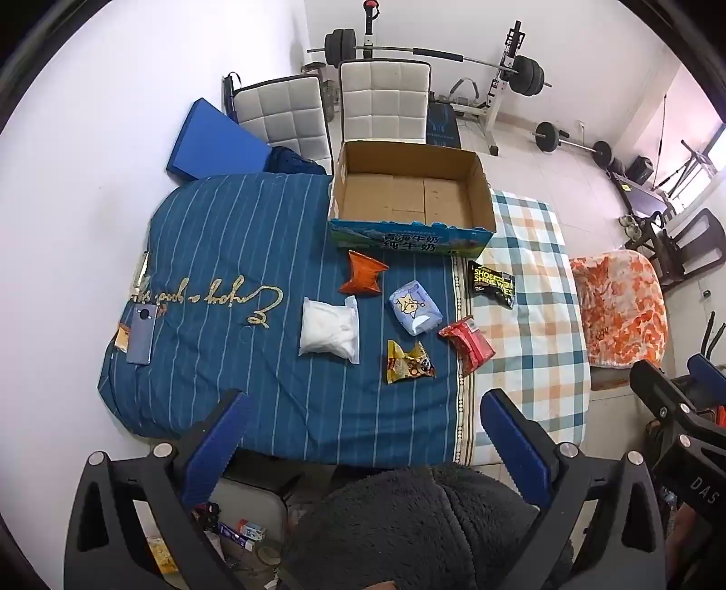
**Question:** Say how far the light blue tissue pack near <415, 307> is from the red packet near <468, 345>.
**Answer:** 12.2 cm

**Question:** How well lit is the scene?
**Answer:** Brightly lit.

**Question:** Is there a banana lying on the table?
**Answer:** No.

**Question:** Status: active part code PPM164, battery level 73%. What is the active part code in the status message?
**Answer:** The active part code is PPM164.

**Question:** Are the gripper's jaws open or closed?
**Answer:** They are open.

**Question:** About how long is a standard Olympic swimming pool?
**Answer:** A standard Olympic swimming pool is 50 metres long.

